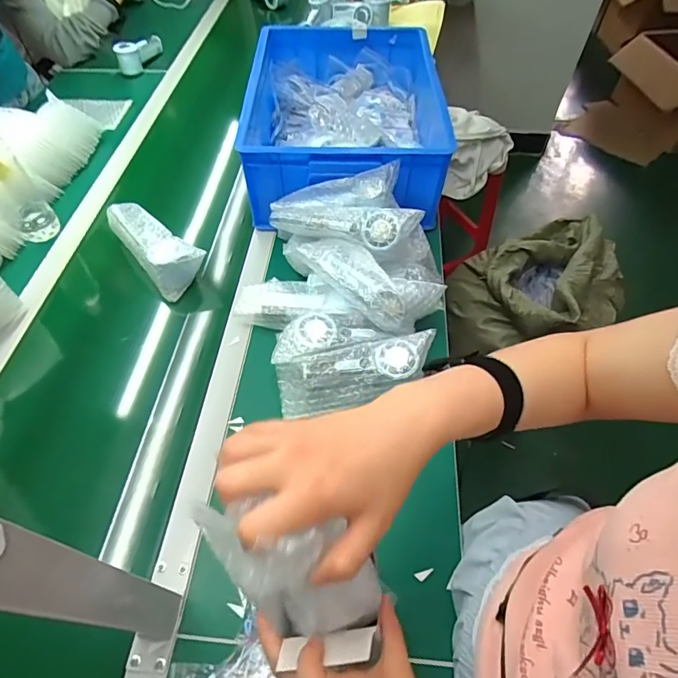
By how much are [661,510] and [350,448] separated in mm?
153

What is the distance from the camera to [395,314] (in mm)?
598

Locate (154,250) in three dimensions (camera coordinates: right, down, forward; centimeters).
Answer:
(-29.4, -14.1, 71.1)

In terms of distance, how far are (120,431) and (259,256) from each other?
560mm

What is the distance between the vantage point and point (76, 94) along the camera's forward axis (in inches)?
45.63

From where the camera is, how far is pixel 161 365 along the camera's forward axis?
1.027 meters

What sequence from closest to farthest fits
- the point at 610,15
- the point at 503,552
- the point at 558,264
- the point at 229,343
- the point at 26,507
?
the point at 503,552 < the point at 229,343 < the point at 26,507 < the point at 558,264 < the point at 610,15

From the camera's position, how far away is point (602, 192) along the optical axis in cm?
213.8

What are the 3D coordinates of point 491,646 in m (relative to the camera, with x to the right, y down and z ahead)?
(0.119, 0.240, 0.349)

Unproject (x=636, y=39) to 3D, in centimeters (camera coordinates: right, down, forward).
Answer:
(142.2, -143.1, 214.2)

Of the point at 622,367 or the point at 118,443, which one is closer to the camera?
the point at 622,367

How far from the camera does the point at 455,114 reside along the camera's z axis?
3.925ft

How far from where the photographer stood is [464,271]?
1197 millimetres

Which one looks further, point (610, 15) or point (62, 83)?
point (610, 15)

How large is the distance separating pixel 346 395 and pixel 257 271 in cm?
31.6

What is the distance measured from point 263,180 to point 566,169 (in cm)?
197.6

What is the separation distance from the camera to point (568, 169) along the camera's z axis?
2.158 metres

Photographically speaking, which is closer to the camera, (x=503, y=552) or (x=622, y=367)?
(x=622, y=367)

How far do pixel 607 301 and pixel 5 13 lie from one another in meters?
1.671

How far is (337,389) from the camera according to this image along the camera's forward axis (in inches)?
23.36

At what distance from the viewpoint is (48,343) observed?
2.528 feet

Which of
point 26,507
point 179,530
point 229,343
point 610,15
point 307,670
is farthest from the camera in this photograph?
point 610,15

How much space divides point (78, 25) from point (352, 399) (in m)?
1.224
